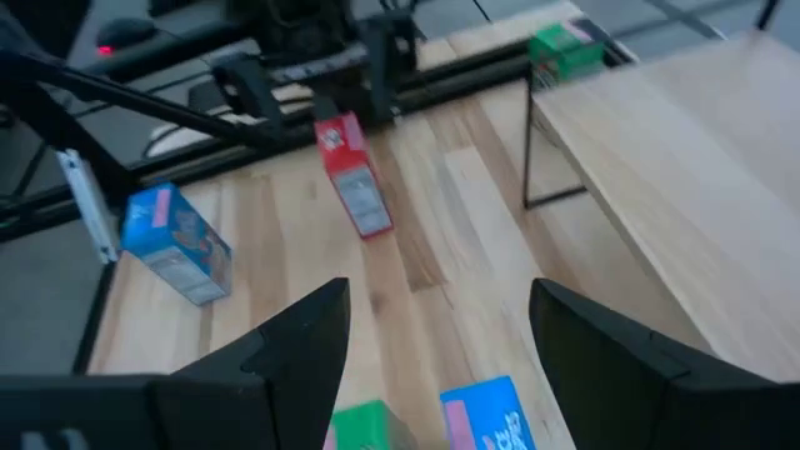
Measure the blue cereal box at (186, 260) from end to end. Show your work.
Physical span ≈ 13.6 cm
Endpoints: (131, 197), (218, 296)
Span in pixels = √((218 - 131)² + (296 - 197)²) = 132 px
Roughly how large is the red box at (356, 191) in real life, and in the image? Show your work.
Physical span ≈ 13.4 cm
Endpoints: (333, 119), (371, 235)
Span in pixels = √((371 - 333)² + (235 - 119)²) = 122 px
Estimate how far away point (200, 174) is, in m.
0.597
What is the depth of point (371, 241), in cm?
46.8
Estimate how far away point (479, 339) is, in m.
0.373
